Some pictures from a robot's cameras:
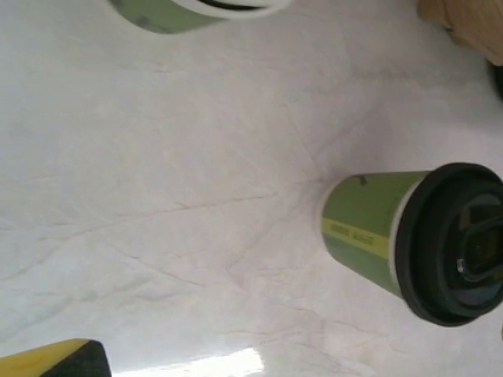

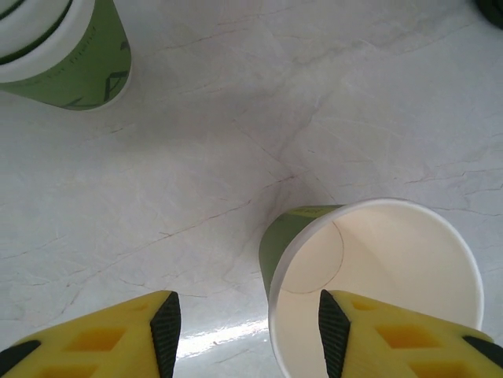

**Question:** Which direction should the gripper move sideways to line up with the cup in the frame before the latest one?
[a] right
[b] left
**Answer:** a

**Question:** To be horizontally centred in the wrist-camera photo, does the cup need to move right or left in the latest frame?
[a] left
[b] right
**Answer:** a

